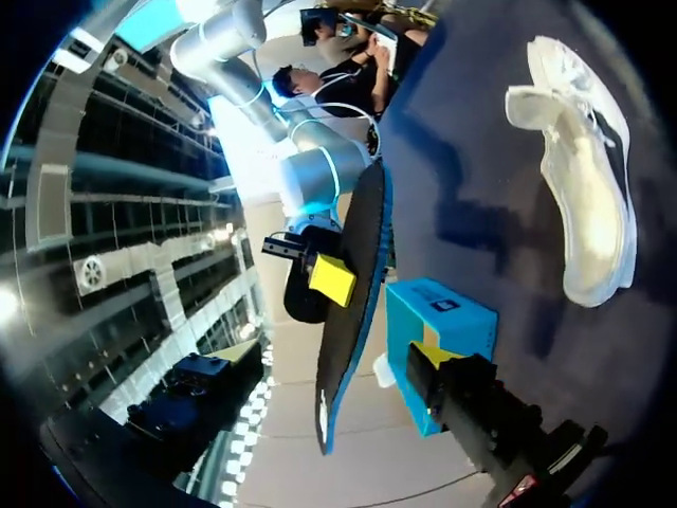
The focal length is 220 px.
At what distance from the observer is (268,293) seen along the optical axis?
2623 mm

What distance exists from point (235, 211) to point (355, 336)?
7.183m

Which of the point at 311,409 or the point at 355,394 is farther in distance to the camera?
the point at 355,394

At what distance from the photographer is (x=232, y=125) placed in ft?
4.654

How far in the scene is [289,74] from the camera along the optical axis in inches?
38.28

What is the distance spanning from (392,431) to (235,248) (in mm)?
6489

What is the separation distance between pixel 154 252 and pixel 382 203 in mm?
5026

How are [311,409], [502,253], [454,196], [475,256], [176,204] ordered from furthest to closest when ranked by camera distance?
[176,204] > [311,409] > [454,196] > [475,256] > [502,253]

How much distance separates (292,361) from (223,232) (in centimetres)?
530.3

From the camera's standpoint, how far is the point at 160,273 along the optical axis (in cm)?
356.1

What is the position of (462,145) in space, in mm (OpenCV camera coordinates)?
(265, -238, 370)

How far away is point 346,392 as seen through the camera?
2054 mm

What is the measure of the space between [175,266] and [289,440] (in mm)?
4633

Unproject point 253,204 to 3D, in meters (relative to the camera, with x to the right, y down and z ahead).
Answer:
(-0.869, -0.569, 2.187)

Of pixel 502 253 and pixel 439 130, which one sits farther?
pixel 439 130

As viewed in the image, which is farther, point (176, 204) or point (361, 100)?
point (176, 204)

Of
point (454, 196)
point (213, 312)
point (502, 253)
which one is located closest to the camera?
point (502, 253)

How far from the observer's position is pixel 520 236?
0.876 ft

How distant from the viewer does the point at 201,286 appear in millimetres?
5168

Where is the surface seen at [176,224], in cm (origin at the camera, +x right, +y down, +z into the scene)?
(-394.2, -84.3, 444.0)

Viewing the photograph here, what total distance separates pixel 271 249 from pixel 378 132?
92.0 cm

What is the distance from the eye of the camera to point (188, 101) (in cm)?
387.9

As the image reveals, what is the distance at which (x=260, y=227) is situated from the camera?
2.289 meters
